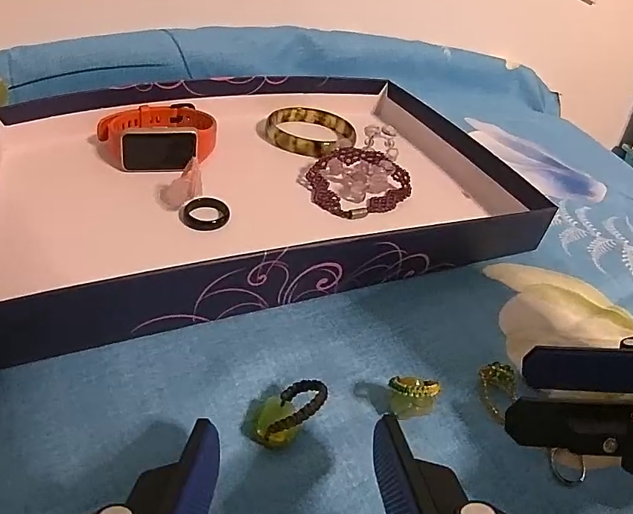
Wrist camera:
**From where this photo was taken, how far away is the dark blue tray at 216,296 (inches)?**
The dark blue tray at 216,296 sits about 6.4 inches away.

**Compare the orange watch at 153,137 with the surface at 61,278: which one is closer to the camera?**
The surface at 61,278 sits closer.

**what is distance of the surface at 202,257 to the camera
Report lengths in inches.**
It's 7.7 inches away.

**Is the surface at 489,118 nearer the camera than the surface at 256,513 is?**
no

